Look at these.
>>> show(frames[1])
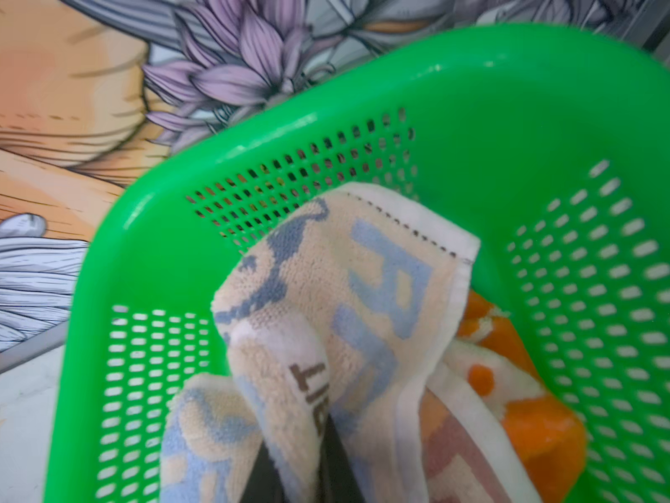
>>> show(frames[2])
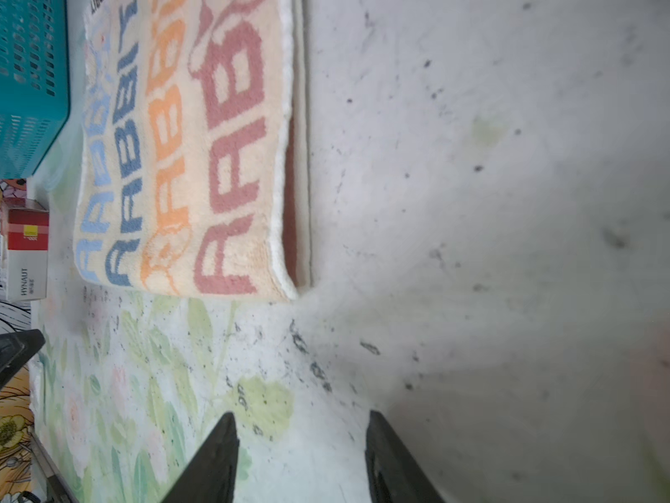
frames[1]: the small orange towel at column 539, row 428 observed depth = 12.9 centimeters.
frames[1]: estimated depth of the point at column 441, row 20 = 15.9 centimeters.
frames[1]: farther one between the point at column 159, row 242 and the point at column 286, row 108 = The point at column 159, row 242.
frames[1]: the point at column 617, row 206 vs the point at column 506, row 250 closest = The point at column 617, row 206.
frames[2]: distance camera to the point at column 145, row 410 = 20.2 centimeters.
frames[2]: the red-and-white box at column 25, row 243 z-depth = 36.3 centimeters.
